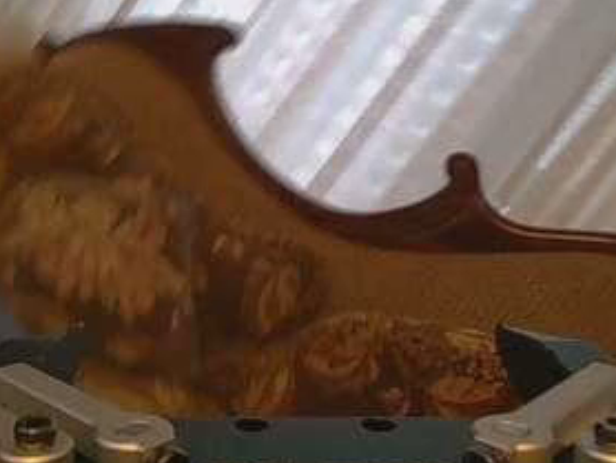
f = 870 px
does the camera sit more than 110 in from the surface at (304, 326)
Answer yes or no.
no
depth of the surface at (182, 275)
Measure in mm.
1415 mm
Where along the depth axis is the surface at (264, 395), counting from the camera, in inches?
55.5 in
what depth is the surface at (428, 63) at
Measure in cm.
223.6 cm
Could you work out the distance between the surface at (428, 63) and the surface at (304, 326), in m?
0.986 m
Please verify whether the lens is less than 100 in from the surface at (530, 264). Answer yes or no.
yes
